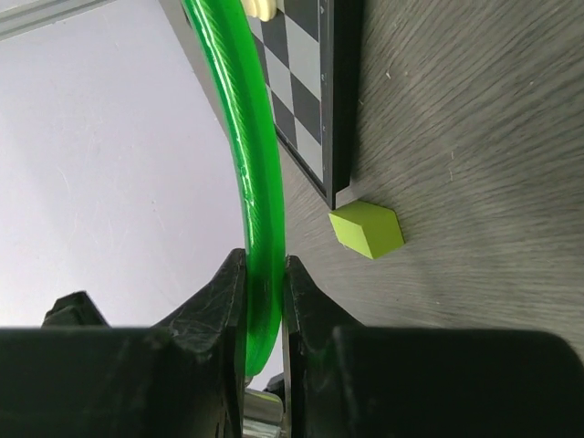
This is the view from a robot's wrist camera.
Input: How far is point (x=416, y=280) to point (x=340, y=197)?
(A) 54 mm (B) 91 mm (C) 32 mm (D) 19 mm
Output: (B) 91 mm
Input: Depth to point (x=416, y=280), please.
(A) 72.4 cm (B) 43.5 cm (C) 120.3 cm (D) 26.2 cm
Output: (D) 26.2 cm
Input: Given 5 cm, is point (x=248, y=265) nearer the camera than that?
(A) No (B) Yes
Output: (A) No
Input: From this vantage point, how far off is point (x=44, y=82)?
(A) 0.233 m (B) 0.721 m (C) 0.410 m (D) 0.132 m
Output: (B) 0.721 m
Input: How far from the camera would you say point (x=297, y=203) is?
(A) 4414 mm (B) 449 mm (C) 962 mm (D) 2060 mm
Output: (B) 449 mm
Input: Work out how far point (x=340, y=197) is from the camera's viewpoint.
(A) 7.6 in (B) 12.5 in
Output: (B) 12.5 in
